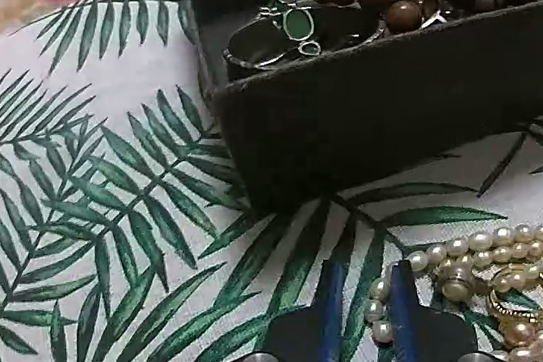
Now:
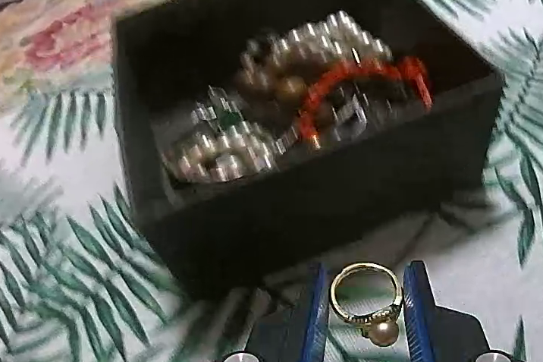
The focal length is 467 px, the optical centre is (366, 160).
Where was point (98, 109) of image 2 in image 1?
[139, 16]
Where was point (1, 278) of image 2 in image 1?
[18, 195]
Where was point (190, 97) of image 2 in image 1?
[248, 3]
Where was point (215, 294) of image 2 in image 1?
[284, 206]
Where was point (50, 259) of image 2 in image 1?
[78, 171]
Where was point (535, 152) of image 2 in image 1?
out of view
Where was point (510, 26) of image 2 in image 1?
out of view
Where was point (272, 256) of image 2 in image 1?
[356, 163]
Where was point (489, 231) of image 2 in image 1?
out of view
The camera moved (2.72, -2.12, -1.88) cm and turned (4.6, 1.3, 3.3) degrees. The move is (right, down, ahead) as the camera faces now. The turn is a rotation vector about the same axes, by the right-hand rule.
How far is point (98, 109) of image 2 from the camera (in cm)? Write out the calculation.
Same point in image 1: (139, 16)
Lens distortion: too large to triangulate
Estimated depth: about 23.5 cm
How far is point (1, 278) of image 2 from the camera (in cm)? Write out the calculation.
Same point in image 1: (18, 195)
Lens distortion: too large to triangulate
Estimated depth: about 16.2 cm
